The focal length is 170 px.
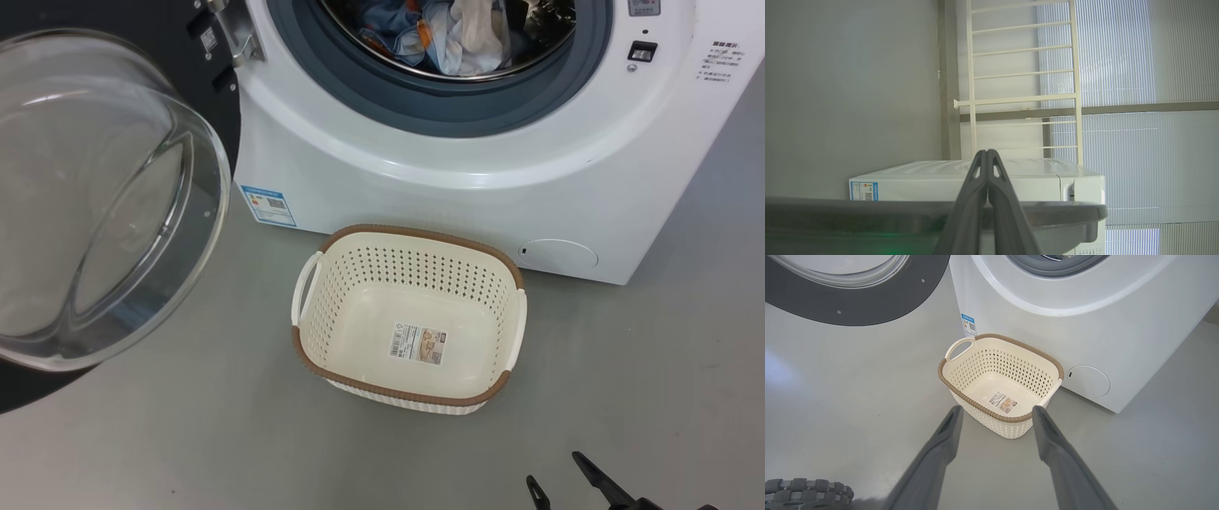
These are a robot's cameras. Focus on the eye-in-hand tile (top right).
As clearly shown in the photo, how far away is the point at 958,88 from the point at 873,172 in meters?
0.797

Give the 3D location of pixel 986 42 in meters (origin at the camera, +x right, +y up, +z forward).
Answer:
(-0.029, 0.558, 1.197)

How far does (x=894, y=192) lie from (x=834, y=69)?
413 millimetres

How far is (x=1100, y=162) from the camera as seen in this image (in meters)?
1.121

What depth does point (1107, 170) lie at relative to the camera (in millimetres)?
1119

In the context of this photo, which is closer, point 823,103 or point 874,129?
point 823,103

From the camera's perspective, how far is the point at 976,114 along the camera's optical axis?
4.021 ft

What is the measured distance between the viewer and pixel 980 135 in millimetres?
1221

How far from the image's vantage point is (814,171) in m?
0.446

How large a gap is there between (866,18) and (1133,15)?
1.524m

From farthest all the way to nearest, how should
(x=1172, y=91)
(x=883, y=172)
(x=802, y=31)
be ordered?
(x=1172, y=91), (x=883, y=172), (x=802, y=31)

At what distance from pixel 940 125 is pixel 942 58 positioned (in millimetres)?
435

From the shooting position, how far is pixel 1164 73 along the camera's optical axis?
1075 millimetres

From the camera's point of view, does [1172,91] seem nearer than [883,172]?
No

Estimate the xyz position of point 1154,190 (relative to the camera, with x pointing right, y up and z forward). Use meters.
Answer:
(1.096, -0.449, 1.101)

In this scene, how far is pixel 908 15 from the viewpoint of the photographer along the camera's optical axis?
32.61 inches

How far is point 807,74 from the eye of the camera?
0.435 meters

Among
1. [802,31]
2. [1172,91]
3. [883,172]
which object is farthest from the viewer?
[1172,91]

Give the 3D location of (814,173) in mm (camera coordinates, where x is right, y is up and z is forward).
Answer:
(-473, -137, 448)

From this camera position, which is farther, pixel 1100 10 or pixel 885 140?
pixel 1100 10

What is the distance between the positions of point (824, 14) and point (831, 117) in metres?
0.297

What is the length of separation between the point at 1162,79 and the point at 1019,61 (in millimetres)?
936

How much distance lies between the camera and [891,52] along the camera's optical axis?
721 millimetres
